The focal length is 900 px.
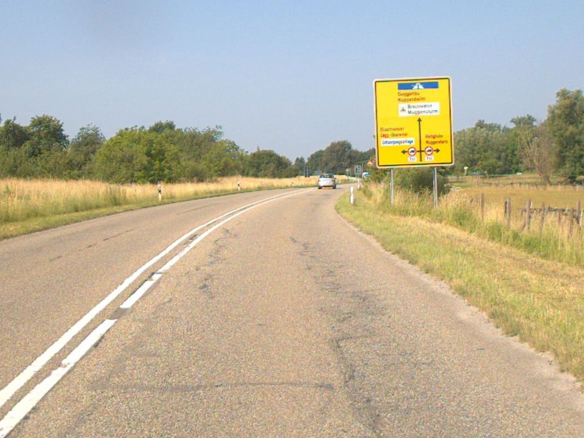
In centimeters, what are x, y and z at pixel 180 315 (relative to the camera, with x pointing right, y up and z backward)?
(-121, -98, -980)

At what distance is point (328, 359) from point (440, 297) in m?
3.88

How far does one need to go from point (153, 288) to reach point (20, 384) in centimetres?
543

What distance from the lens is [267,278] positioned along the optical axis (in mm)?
12962

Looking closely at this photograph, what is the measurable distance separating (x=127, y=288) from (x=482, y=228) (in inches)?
760

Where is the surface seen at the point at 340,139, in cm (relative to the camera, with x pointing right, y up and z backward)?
(199, 311, -3698)

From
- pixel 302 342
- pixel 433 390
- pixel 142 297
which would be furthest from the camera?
pixel 142 297

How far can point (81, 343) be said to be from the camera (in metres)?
8.12

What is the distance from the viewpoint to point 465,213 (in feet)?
103

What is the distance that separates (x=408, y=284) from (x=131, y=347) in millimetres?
5276

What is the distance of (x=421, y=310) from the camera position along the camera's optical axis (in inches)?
396

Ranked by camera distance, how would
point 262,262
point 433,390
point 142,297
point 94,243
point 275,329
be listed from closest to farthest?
point 433,390 → point 275,329 → point 142,297 → point 262,262 → point 94,243

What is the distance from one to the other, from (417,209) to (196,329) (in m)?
26.2

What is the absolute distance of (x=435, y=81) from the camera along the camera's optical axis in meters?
36.4

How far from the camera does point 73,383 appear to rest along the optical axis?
21.7 ft

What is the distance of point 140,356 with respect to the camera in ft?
24.9

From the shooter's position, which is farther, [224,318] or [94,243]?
[94,243]

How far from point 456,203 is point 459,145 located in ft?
14.8

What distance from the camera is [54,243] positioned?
19.4 metres

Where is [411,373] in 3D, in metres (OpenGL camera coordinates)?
(0.91, -1.13, -7.02)

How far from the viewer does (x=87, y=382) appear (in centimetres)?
663

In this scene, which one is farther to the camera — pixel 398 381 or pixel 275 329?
pixel 275 329

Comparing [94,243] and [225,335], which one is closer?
[225,335]
